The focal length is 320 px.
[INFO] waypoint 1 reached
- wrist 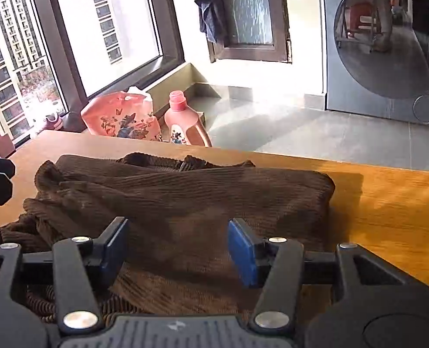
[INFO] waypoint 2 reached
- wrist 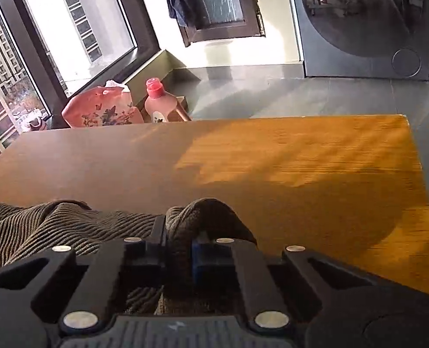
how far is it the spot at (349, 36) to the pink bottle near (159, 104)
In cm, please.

85.7 cm

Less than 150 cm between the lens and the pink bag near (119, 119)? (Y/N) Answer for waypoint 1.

Y

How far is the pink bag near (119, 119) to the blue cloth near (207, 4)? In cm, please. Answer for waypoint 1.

76.6 cm

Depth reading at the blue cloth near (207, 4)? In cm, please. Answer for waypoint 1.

141.0 cm

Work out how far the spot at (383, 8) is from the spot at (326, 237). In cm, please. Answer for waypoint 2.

125.8 cm

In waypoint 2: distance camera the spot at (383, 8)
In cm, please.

106.9 cm

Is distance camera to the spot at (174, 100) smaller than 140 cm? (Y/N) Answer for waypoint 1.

Y

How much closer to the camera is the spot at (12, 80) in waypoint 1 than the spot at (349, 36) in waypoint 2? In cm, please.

22.5 cm

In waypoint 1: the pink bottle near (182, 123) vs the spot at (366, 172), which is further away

the pink bottle near (182, 123)

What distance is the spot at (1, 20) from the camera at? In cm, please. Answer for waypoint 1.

88.1 cm

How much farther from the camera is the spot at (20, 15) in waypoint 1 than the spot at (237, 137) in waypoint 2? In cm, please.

59.8 cm

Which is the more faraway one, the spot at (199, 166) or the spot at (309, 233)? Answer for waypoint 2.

the spot at (199, 166)

